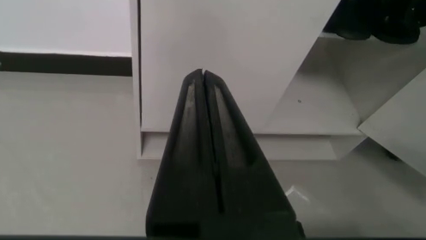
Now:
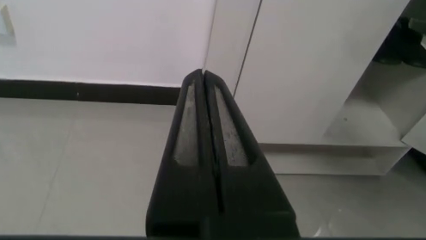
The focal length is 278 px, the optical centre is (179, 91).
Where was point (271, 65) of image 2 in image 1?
[173, 43]
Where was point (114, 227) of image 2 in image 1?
[12, 221]
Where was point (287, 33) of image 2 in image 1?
out of view
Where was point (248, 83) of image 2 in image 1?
[146, 64]
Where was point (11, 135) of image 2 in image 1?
out of view
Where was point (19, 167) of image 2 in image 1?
out of view
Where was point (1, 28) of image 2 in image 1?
out of view
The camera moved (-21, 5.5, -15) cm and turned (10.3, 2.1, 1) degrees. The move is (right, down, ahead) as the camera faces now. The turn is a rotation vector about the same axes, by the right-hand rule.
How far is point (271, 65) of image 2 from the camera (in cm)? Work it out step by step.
Match in image 1: (173, 43)
Lens distortion: small
Without the rotation = (173, 43) rotated by (-10.3, -2.1, -1) degrees = (163, 94)
Disparity in x = 163 - 271 = -108 px
Pixels from centre = 163 - 179 = -16 px
Depth = (focal length * move right - pixels from centre * move ahead) / disparity = (278 * (-21) - (-16) * (-15)) / (-108) = (-5838 - 240) / (-108) = -6078 / (-108) = 56.3 cm
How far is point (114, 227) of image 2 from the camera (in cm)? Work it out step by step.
Match in image 1: (12, 221)
Lens distortion: small
Without the rotation = (12, 221) rotated by (-10.3, -2.1, -1) degrees = (-19, 296)
Disparity in x = -19 - 114 = -133 px
Pixels from centre = -19 - 179 = -198 px
Depth = (focal length * move right - pixels from centre * move ahead) / disparity = (278 * (-21) - (-198) * (-15)) / (-133) = (-5838 - 2970) / (-133) = -8808 / (-133) = 66.2 cm
